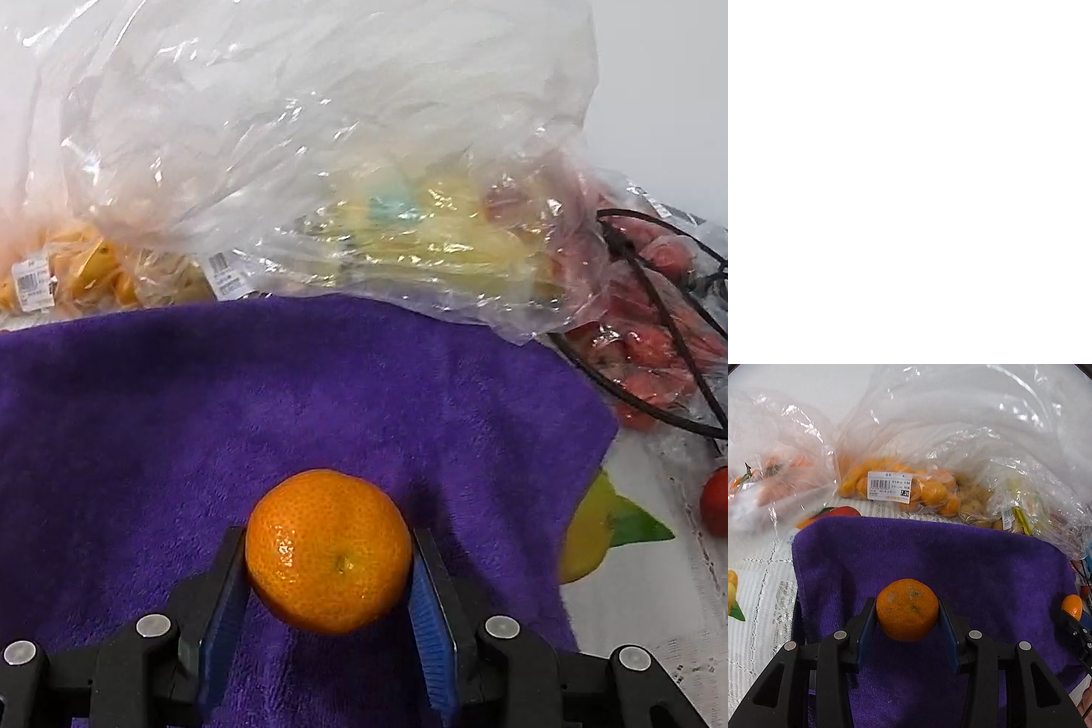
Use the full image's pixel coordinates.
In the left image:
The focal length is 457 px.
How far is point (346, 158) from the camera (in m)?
0.141
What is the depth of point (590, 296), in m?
0.124
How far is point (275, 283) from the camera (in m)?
0.194
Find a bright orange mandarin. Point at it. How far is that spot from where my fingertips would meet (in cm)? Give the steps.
Where the fingertips would meet: at (331, 550), depth ≈ 12.9 cm
Bright orange mandarin: at (328, 550), depth ≈ 9.7 cm
Ahead = object depth - fingertip depth = 9.7 - 12.9 = -3.2 cm
Right of the fingertips ≈ -0.1 cm
Down from the fingertips ≈ -0.9 cm
Straight-line distance = √(ahead² + right² + down²) = √((-3.2)² + (-0.1)² + (-0.9)²) = 3.3 cm
